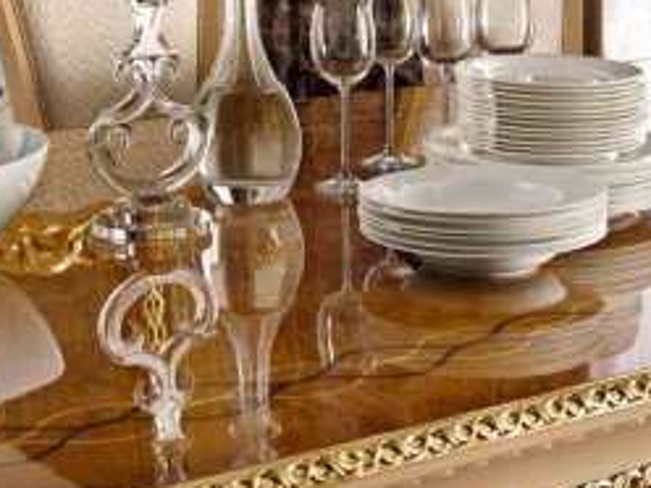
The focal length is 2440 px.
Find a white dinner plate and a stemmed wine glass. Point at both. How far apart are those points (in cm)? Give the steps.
White dinner plate: pixel (486, 234), depth ≈ 235.8 cm
Stemmed wine glass: pixel (342, 69), depth ≈ 263.8 cm
Gap in the image plane ≈ 25.4 cm
Depth gap = 263.8 − 235.8 = 28.0 cm
Total distance = √(gap in the image plane² + depth gap²) = √(25.4² + 28.0²) = 37.8 cm
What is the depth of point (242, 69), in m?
2.59
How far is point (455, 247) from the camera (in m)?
2.37
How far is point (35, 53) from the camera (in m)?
3.38
